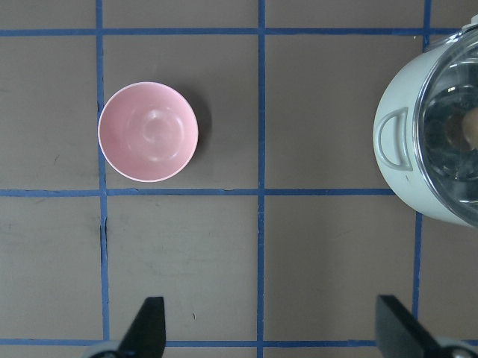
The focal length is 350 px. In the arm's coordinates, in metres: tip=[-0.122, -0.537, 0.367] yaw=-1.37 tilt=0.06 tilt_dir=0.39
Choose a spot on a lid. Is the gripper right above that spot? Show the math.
Lid: pixel (445, 124)
Going straight down, the gripper lands at: (252, 206)
Gap right in the picture: about 0.267 m
Gap up in the picture: about 0.114 m
Picture right, in the arm's axes = (cos(yaw), sin(yaw)) = (cos(-1.37), sin(-1.37)) = (0.199, -0.980)
Picture up, in the arm's axes = (-sin(yaw), cos(yaw)) = (0.980, 0.199)
Move = gap right * picture right + gap up * picture up = 0.267 * (0.199, -0.980) + 0.114 * (0.980, 0.199) = (0.165, -0.239) m
New position = tip + move = (-0.122, -0.537) + (0.165, -0.239) = (0.043, -0.776) m
Distance to move = sqrt(0.165^2 + (-0.239)^2) = 0.290 m
Lined up (within 0.02 m)? 0.290 >= 0.02, so no
